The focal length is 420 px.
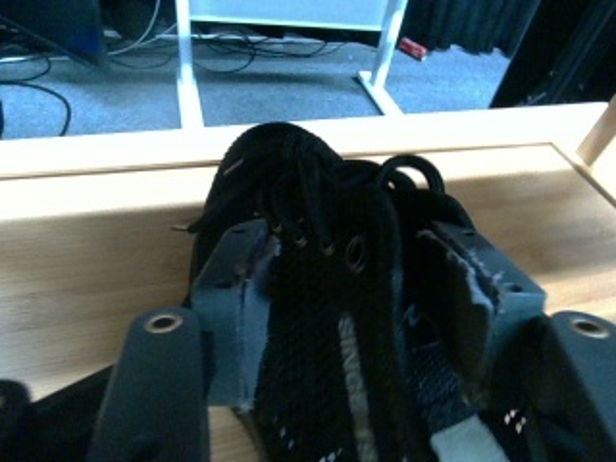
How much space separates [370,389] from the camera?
0.087 m

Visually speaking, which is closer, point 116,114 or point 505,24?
point 116,114

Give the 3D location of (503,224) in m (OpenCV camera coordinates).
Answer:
(0.131, -0.005, 0.280)

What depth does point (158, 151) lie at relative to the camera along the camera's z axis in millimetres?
277

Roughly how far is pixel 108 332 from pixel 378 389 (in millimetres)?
152

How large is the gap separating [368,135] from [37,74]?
1.625m

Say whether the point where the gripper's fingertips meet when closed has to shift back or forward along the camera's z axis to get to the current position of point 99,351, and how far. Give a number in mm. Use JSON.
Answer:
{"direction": "forward", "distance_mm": 68}

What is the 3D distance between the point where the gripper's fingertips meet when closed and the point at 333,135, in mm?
224

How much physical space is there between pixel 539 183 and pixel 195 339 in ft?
1.057

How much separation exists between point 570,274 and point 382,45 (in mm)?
1523

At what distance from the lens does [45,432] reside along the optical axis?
60 millimetres

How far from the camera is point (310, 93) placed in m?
1.666

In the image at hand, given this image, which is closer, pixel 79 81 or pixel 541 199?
pixel 541 199

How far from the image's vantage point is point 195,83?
60.73 inches

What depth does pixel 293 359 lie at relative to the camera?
10.8 centimetres

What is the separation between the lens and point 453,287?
83 mm

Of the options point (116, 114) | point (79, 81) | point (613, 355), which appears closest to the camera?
point (613, 355)

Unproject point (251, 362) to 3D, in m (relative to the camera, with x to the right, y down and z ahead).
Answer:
(-0.011, 0.026, 0.082)

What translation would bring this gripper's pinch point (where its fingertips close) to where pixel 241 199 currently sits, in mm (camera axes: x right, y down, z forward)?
(-37, -21, 59)

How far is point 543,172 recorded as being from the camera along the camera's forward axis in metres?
0.329

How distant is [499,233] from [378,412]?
0.745 ft

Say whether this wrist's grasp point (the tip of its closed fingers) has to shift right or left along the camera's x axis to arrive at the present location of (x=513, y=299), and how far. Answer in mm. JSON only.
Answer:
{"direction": "right", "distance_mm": 25}

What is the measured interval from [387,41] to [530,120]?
133.4 cm

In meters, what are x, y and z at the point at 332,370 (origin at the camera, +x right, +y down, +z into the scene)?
(0.006, 0.035, 0.104)

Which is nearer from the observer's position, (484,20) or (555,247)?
(555,247)

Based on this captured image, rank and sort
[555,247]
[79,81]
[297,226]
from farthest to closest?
[79,81], [555,247], [297,226]

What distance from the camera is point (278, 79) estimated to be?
5.575 feet
